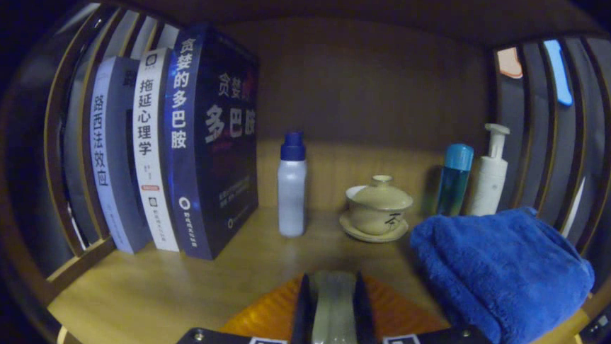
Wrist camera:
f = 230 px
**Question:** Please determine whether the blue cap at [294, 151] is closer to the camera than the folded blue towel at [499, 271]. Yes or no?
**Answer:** No.

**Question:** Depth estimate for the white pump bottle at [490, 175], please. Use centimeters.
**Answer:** 24.2 centimeters.

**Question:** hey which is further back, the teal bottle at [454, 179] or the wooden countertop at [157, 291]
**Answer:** The teal bottle.

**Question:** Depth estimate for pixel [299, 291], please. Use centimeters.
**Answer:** 11.6 centimeters.

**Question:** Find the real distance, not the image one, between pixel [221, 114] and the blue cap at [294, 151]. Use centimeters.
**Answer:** 9.2 centimeters.

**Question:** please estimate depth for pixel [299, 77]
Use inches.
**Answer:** 12.8 inches.

